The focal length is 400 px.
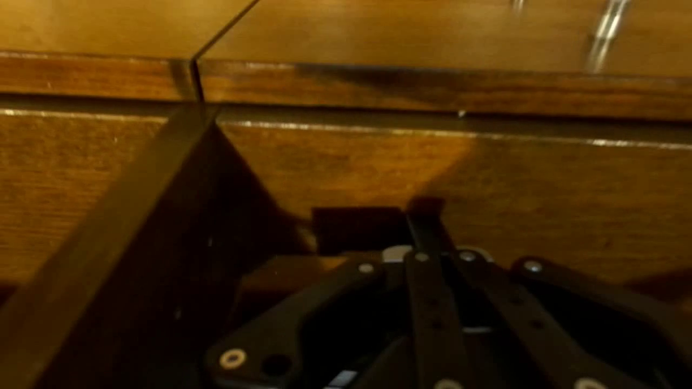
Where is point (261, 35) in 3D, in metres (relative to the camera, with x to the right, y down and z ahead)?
(-0.038, -0.069, 0.171)

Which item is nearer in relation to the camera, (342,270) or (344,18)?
(342,270)

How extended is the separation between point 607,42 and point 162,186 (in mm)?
194

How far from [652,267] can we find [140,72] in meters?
0.232

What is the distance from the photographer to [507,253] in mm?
179

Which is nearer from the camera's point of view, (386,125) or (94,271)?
(94,271)

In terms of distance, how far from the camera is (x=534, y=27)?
196mm

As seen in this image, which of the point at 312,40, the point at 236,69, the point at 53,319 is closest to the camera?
the point at 53,319

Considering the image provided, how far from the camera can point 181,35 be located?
0.547 ft

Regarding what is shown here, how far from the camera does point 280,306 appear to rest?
10.3 centimetres

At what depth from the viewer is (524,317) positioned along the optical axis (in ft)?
0.299

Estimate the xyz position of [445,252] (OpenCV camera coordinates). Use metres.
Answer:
(0.033, 0.019, 0.133)

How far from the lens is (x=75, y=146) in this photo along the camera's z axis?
5.98 inches

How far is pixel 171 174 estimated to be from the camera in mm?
114

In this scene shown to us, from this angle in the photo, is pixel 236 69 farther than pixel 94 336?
Yes

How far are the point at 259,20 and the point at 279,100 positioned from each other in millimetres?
67

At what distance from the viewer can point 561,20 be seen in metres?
0.211

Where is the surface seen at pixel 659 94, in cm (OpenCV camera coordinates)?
(11.3, -3.7, 14.5)

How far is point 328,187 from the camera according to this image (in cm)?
16.0

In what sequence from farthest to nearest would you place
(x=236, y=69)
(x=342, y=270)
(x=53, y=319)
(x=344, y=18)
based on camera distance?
1. (x=344, y=18)
2. (x=236, y=69)
3. (x=342, y=270)
4. (x=53, y=319)

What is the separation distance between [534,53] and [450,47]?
34 mm

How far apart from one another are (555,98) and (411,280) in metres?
0.091
